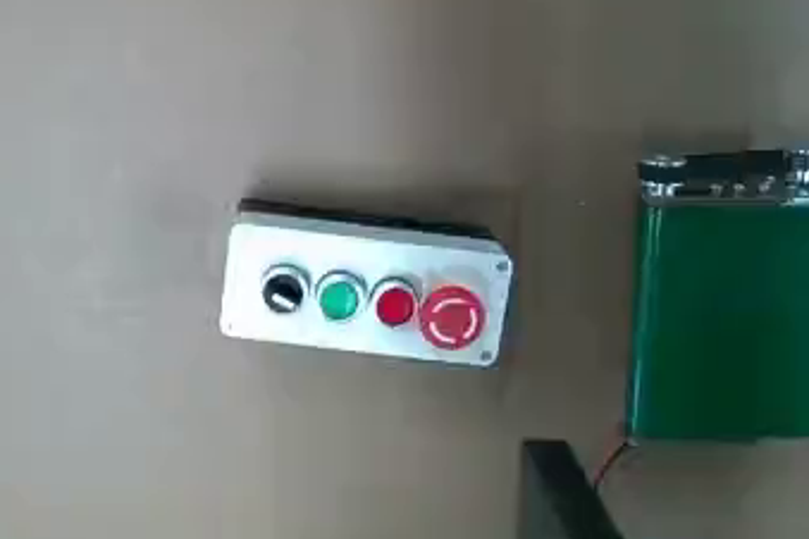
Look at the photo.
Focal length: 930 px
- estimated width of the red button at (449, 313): 3.6 cm
